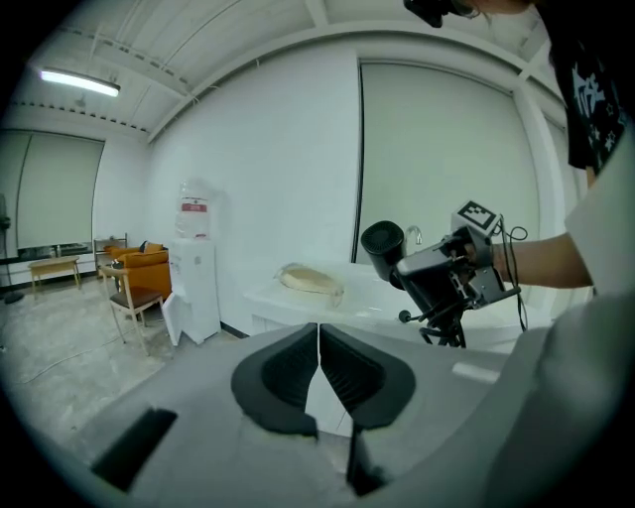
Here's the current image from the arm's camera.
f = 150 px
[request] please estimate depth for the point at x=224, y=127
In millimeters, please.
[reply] 1036 millimetres
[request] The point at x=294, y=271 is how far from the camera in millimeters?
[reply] 546 millimetres
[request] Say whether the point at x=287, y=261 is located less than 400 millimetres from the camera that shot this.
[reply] no
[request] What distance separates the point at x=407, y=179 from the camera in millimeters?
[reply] 822 millimetres
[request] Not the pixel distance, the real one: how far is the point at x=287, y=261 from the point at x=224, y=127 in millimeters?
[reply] 1423 millimetres
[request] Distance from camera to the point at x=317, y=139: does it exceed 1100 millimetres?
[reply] no
